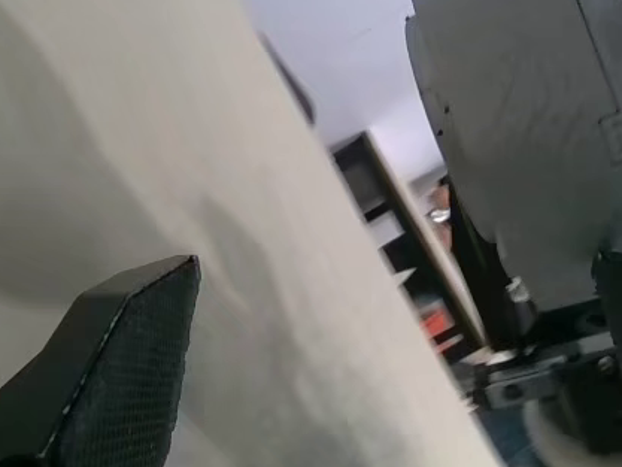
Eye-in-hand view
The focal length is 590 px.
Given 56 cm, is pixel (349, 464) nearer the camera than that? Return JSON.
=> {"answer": true}
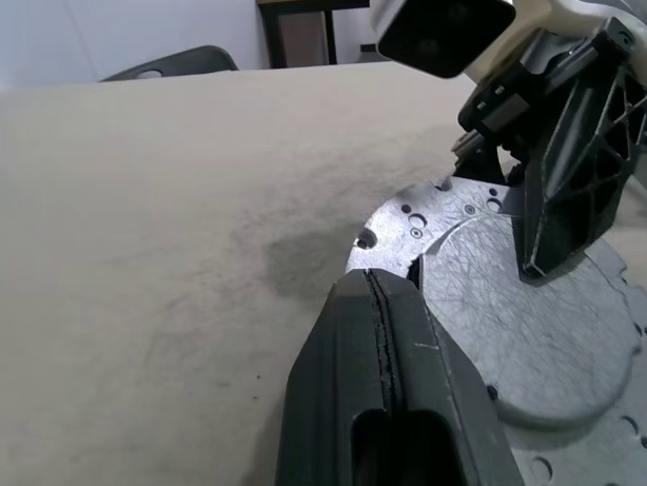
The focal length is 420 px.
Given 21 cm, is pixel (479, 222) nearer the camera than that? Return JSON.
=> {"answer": true}
